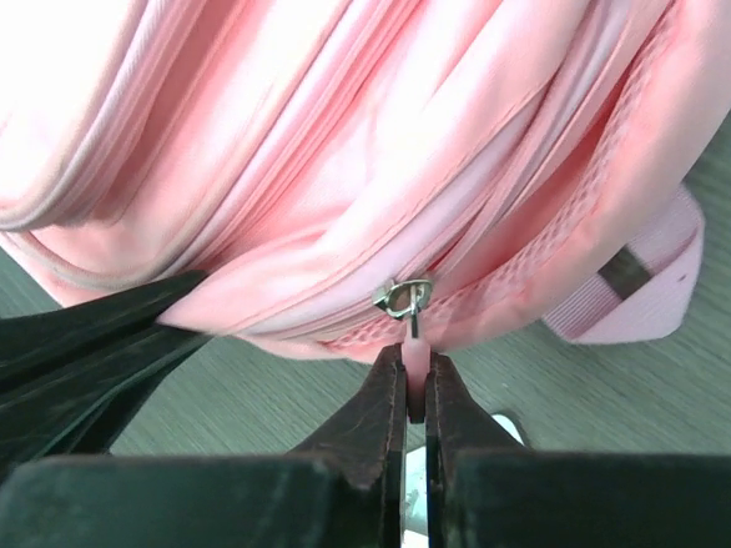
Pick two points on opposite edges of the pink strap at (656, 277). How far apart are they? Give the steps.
Physical size ≈ 5.1 cm
Opposite edges: (587, 343), (702, 234)
Apparent size = √((702 − 587)² + (343 − 234)²) = 158 px
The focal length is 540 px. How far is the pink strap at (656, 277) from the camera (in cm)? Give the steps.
Depth = focal length × physical size / apparent size = 540 × 5.1 / 158 = 17.4 cm
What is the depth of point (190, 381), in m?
0.304
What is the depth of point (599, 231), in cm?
12.5
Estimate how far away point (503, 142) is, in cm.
10.8
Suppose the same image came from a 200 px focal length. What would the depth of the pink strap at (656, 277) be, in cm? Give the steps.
Depth = focal length × physical size / apparent size = 200 × 5.1 / 158 = 6.5 cm
